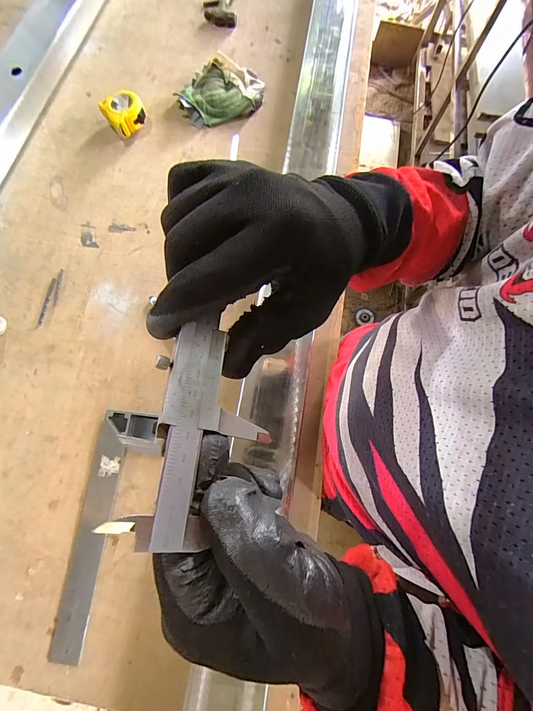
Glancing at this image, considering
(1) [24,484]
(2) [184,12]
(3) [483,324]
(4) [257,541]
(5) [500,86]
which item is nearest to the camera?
(4) [257,541]

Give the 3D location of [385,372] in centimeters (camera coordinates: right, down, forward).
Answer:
(11.3, 1.6, 30.0)

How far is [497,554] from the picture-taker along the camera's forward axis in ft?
0.536

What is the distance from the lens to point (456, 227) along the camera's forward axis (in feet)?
0.830

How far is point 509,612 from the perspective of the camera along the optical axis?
15.9cm

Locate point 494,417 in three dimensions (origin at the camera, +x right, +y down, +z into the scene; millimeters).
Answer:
(140, 38, 195)

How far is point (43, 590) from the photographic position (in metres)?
0.466

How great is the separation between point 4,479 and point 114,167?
62.0 cm

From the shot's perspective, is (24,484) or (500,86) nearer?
(24,484)

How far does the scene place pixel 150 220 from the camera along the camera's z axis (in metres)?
0.632

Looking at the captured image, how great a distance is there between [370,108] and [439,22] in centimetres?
63.5

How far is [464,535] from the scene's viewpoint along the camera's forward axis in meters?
0.183

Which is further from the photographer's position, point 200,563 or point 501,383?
point 501,383

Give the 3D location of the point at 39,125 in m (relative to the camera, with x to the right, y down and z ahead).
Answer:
(-0.499, -0.506, 0.700)

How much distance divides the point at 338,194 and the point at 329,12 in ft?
2.804

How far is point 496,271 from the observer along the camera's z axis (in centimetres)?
26.0

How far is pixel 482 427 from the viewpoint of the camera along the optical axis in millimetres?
200

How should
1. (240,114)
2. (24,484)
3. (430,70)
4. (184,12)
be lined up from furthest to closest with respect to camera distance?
(430,70) → (184,12) → (240,114) → (24,484)

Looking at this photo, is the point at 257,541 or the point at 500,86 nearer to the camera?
the point at 257,541

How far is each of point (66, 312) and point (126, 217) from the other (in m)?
0.221

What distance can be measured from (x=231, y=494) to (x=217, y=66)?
2.957 ft

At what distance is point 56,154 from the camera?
677 millimetres

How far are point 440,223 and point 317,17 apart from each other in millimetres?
712
